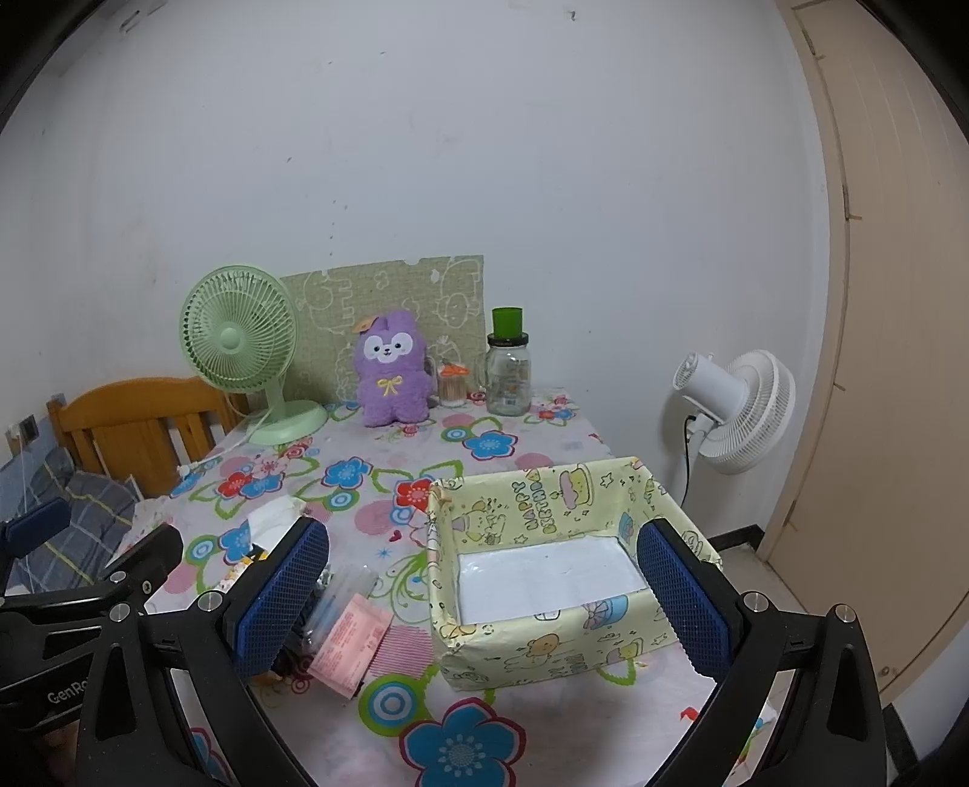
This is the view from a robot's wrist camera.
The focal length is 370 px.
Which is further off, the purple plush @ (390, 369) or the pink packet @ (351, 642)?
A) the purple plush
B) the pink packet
A)
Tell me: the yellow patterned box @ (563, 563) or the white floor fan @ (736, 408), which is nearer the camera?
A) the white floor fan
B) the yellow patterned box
B)
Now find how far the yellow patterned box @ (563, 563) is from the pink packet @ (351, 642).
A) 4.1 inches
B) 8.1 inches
B)
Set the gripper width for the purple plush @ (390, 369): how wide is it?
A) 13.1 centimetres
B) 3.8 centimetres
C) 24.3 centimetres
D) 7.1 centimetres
A)
